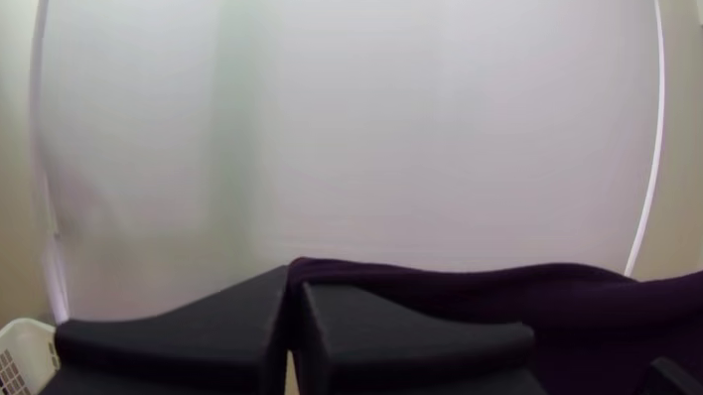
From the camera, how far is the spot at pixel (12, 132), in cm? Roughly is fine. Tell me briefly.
About 55 centimeters.
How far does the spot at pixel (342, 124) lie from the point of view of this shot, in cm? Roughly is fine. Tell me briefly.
About 70 centimeters.
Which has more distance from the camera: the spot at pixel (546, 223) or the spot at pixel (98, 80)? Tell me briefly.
Farther: the spot at pixel (546, 223)
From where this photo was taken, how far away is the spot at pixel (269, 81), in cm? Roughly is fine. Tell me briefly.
Maybe 66 centimeters.
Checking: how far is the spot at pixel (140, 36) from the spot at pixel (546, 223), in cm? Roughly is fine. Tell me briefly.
Roughly 111 centimeters in a straight line.
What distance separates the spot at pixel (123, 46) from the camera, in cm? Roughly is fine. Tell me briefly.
It's 57 centimeters away.
